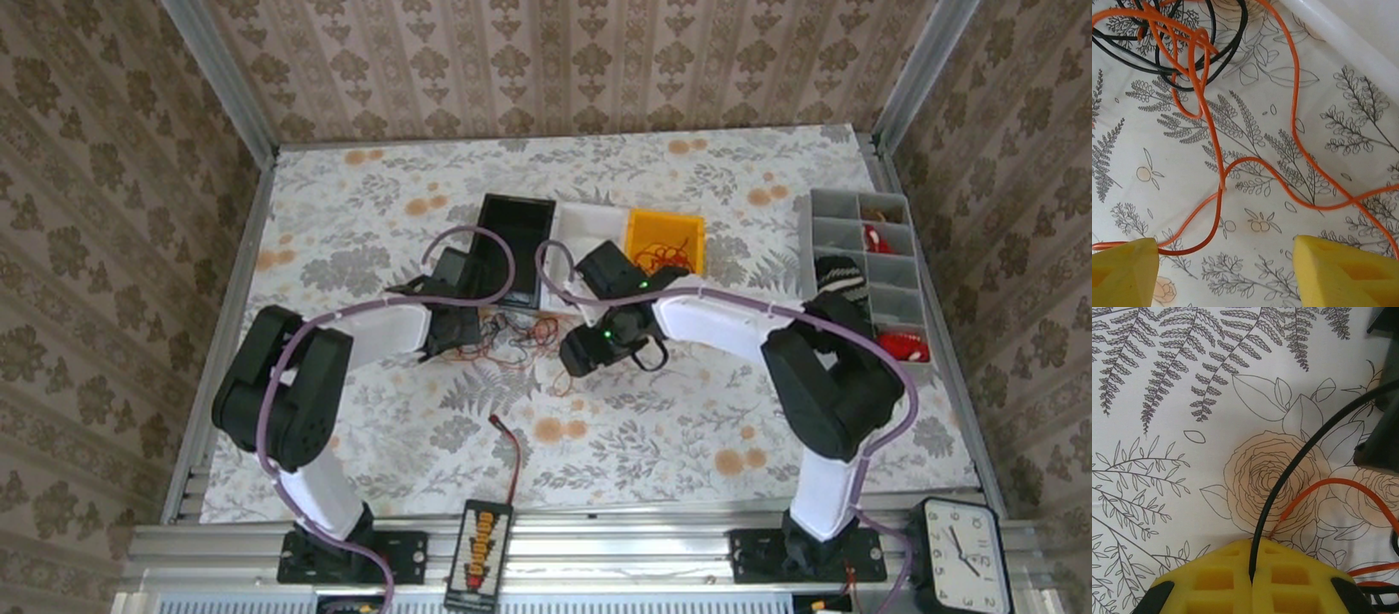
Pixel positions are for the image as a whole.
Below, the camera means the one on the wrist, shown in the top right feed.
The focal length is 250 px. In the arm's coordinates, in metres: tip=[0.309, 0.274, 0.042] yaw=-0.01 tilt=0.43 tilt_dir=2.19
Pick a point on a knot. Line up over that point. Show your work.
Knot: pixel (1176, 38)
Spot straight below the gripper: (1239, 221)
Error right in the picture ~ -0.028 m
Error up in the picture ~ 0.087 m
Picture right, in the arm's axes = (cos(yaw), sin(yaw)) = (cos(-0.01), sin(-0.01)) = (1.000, -0.010)
Picture up, in the arm's axes = (-sin(yaw), cos(yaw)) = (0.010, 1.000)
Move = error right * picture right + error up * picture up = -0.028 * (1.000, -0.010) + 0.087 * (0.010, 1.000) = (-0.027, 0.087) m
Target = tip + move = (0.309, 0.274) + (-0.027, 0.087) = (0.282, 0.361) m
Distance to move = sqrt((-0.027)**2 + 0.087**2) = 0.091 m
Lined up before moving (within 0.02 m)? 0.091 >= 0.02, so no
